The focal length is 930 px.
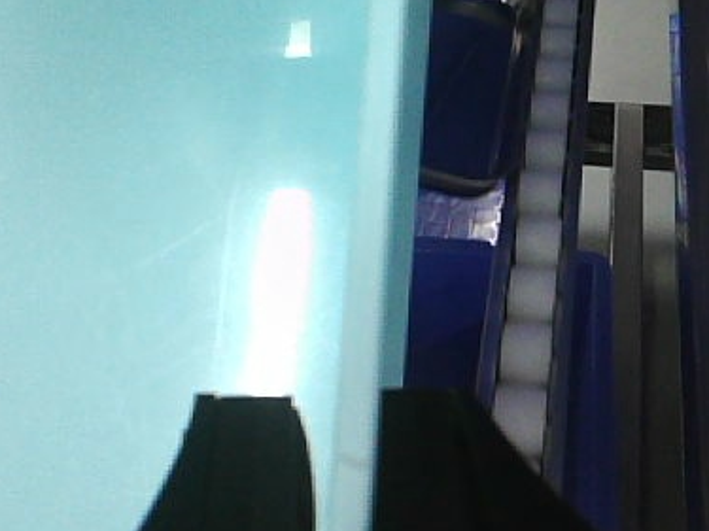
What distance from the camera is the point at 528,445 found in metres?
0.295

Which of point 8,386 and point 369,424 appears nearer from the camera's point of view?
point 369,424

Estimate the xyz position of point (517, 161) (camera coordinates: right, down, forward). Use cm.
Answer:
(9.1, -5.9, 52.5)

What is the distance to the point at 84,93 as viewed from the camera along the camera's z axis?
0.695 feet

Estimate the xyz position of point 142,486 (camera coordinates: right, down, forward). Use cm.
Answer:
(-4.5, 4.7, 20.3)

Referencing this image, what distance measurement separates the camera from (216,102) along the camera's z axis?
8.36 inches

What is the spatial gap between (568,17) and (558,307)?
235 mm

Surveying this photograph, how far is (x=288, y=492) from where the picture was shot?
0.313 feet

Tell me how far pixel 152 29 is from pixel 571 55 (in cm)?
41.6

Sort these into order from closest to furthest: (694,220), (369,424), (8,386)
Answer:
1. (369,424)
2. (8,386)
3. (694,220)

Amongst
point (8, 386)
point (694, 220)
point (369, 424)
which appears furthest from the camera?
point (694, 220)

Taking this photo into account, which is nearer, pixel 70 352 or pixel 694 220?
pixel 70 352

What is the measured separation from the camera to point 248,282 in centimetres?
20.9

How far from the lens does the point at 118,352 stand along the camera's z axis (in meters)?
0.204

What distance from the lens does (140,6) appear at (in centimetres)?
21.5

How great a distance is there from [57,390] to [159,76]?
74 mm

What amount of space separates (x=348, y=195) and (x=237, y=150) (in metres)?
0.029

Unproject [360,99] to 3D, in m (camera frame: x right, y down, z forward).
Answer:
(0.001, -0.041, 0.226)

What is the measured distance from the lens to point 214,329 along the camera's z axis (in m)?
0.205

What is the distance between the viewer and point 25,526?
20.0 centimetres

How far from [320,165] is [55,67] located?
65 millimetres

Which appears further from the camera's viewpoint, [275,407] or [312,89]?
[312,89]

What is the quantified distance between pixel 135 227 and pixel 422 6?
9.2cm
